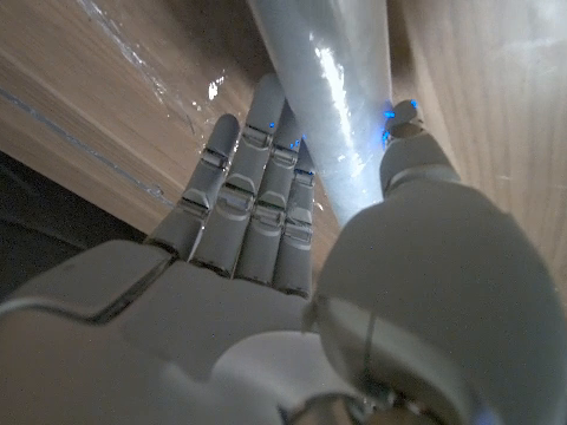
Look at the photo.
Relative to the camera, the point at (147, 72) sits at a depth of 18.6 centimeters.
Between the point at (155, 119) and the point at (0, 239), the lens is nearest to the point at (155, 119).
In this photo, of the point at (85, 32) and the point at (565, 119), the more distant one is the point at (85, 32).
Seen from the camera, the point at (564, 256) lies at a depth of 20.7 centimeters.
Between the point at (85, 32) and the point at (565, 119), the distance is 27.6 centimeters.
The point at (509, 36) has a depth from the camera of 11.0 centimeters.
